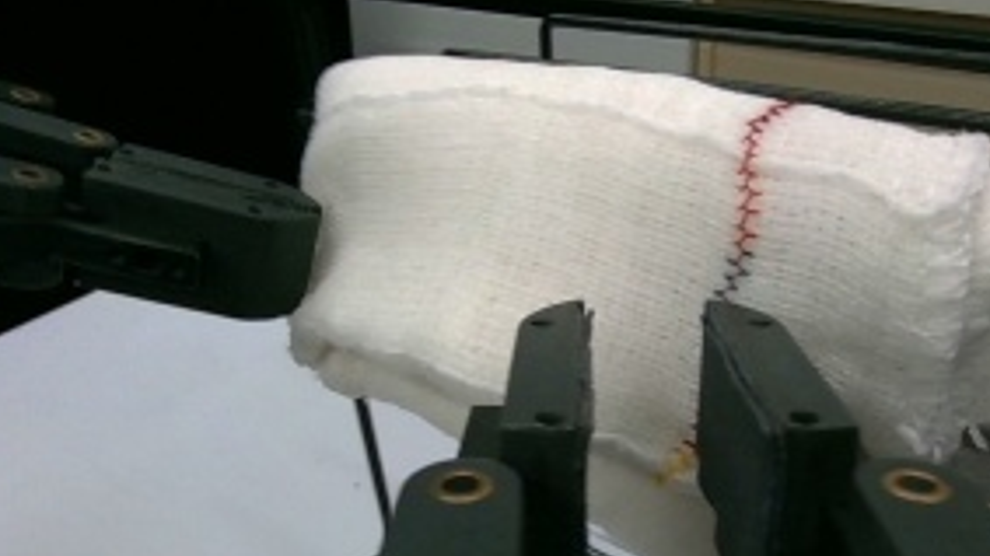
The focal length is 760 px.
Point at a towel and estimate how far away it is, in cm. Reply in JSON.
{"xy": [526, 187], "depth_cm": 14.7}
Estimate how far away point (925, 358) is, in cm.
11.2
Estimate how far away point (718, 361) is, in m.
0.09
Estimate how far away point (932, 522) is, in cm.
6.4
